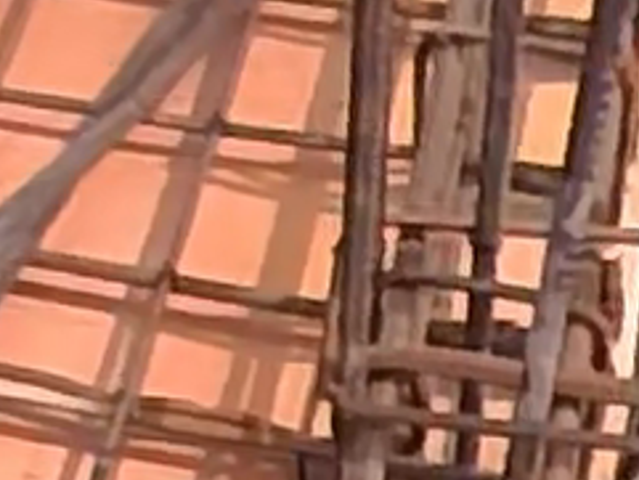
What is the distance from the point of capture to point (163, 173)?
4.233ft

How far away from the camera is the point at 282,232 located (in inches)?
50.03

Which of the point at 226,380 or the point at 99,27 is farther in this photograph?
the point at 99,27

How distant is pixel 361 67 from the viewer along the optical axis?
2.282ft

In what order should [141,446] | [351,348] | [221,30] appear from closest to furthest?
[351,348] < [141,446] < [221,30]

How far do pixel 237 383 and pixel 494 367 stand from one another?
390mm

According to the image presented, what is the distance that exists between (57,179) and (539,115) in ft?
1.092

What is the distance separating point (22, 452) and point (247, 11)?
0.351 metres

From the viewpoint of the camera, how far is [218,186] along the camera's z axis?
128.5 cm

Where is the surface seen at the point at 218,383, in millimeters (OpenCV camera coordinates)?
(-64, 92, 1196)

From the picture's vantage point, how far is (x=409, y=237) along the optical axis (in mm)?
898

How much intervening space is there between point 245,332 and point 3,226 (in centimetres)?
17.2

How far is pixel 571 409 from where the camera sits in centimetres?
84.4

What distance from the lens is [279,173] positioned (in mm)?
1277

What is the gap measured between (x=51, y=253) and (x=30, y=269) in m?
0.017

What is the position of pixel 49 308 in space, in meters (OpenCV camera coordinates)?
(-0.177, 0.045, 1.216)

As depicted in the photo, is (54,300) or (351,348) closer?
(351,348)

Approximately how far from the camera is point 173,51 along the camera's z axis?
126.9cm

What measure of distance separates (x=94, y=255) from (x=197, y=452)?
0.582ft

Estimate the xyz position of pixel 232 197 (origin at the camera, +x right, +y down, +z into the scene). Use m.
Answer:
(-0.060, -0.029, 1.282)

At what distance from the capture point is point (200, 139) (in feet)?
4.219

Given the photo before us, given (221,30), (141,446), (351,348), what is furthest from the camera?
(221,30)
